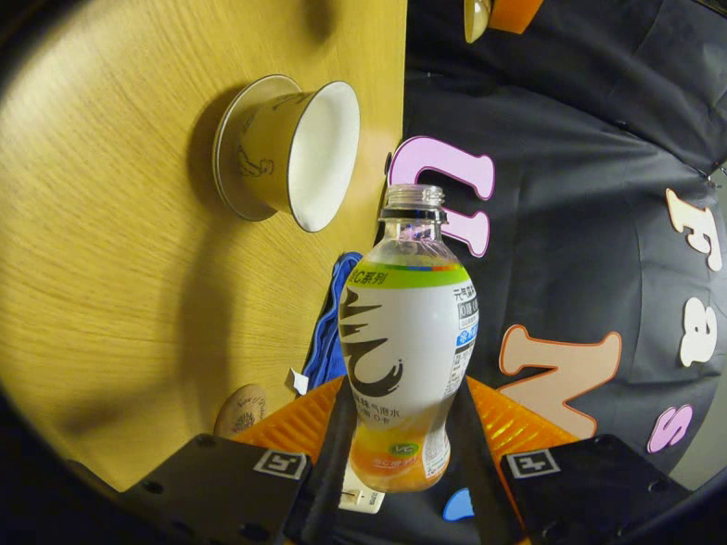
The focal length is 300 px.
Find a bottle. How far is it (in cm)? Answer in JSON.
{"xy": [409, 302], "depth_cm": 10.3}
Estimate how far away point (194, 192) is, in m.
0.123
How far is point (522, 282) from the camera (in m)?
0.666
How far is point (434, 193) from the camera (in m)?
0.130
